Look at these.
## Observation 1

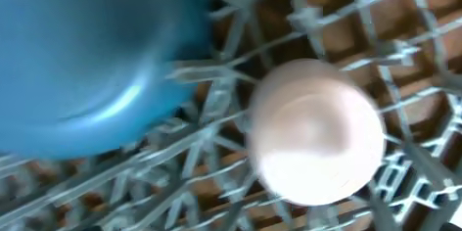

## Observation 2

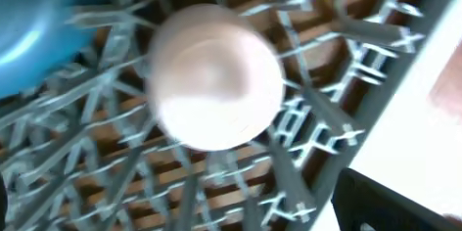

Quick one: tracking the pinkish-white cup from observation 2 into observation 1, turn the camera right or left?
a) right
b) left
a)

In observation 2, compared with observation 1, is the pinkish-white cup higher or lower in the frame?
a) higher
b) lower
a)

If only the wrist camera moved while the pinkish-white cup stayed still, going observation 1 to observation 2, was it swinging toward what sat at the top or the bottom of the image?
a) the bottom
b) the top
a)

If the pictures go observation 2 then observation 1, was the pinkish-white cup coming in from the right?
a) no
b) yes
a)

